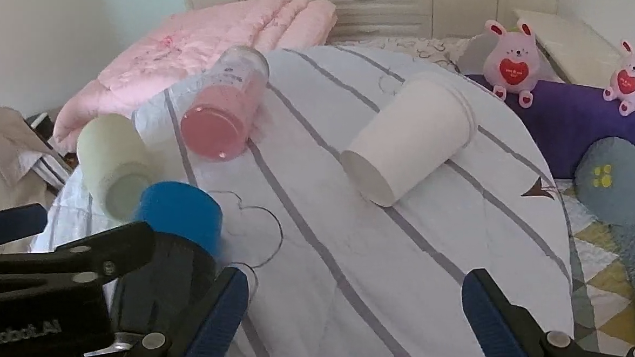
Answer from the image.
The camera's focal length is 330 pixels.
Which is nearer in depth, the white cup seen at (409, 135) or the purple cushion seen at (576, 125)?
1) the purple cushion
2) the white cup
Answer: 2)
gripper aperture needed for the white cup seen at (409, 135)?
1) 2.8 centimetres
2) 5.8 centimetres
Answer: 2)
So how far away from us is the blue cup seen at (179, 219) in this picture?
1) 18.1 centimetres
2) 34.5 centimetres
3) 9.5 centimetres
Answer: 1)
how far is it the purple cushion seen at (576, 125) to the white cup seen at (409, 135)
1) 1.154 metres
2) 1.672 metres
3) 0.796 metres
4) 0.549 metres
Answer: 4)
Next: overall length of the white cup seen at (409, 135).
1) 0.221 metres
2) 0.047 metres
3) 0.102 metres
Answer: 3)
